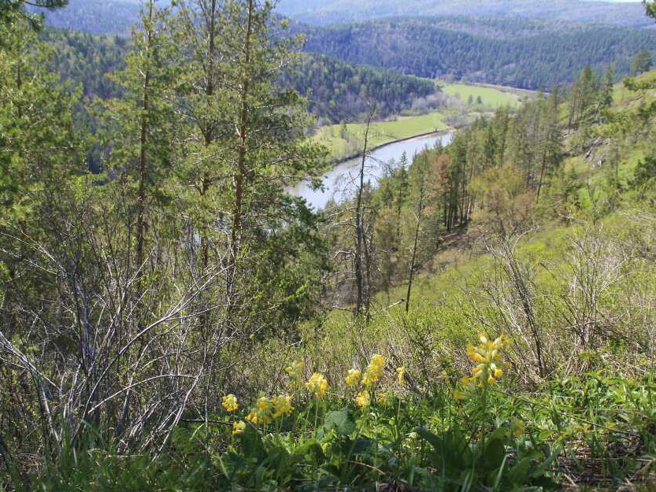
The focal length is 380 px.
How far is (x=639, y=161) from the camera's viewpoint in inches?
573

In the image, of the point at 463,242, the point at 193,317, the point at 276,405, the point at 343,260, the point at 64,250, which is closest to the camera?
the point at 276,405

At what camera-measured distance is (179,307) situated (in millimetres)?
2767

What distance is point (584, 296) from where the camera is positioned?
3.50 meters

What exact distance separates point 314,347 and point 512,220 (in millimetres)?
2997

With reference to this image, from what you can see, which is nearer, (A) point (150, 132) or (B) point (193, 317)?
(B) point (193, 317)

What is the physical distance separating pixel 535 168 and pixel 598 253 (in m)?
49.7

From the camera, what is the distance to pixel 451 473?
1519mm

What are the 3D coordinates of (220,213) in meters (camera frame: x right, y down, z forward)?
(-2.69, -0.81, 9.36)

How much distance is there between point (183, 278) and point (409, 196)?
32.9m

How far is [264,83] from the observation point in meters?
9.78

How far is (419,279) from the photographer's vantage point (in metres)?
25.5

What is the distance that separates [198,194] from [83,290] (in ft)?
25.7

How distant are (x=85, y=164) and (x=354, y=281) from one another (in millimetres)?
11229

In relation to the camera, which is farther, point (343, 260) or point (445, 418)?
point (343, 260)

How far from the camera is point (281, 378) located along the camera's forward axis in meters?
4.58

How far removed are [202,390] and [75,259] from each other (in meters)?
1.96

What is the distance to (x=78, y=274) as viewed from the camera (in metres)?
2.60

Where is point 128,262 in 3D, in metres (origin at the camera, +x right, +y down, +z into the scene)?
(-1.43, 0.12, 2.70)

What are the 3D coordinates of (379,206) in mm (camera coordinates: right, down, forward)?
(1763, -1362, 12939)

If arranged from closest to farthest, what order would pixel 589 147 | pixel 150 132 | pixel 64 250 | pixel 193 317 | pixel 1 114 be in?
pixel 64 250 < pixel 193 317 < pixel 1 114 < pixel 150 132 < pixel 589 147

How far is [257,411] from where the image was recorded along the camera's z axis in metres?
1.93

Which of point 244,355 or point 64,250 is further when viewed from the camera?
point 244,355
